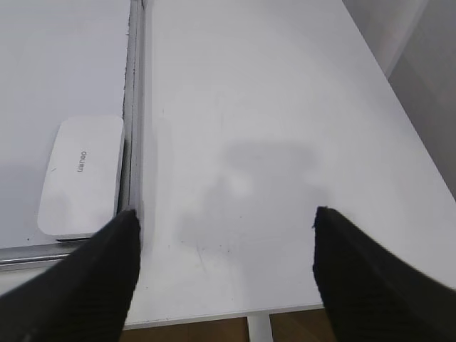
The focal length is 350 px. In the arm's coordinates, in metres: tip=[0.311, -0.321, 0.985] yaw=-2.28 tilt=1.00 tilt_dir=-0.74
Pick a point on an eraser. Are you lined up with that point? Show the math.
Eraser: at (80, 177)
Where the gripper would land if lowered vertically: (211, 321)
Error right in the picture ≈ -0.116 m
Error up in the picture ≈ 0.112 m
Picture right, in the arm's axes = (cos(yaw), sin(yaw)) = (cos(-2.28), sin(-2.28)) = (-0.651, -0.759)
Picture up, in the arm's axes = (-sin(yaw), cos(yaw)) = (0.759, -0.651)
Move = error right × picture right + error up × picture up = -0.116 × (-0.651, -0.759) + 0.112 × (0.759, -0.651) = (0.161, 0.015) m
Target = tip + move = (0.311, -0.321) + (0.161, 0.015) = (0.472, -0.306) m
Length of the move = √(0.161² + 0.015²) = 0.162 m
Lined up (within 0.02 m)? 0.162 ≥ 0.02, so no
